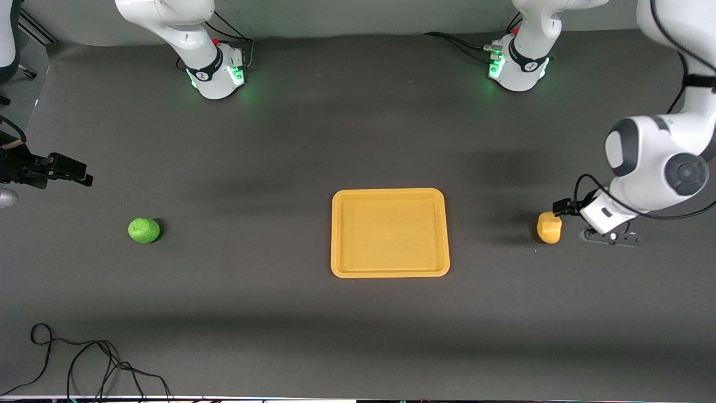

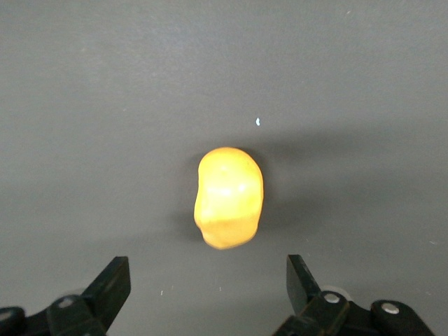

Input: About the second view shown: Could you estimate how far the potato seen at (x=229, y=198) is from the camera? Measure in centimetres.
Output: around 22.6 centimeters
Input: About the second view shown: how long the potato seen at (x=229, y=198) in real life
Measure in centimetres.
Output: around 9.1 centimeters
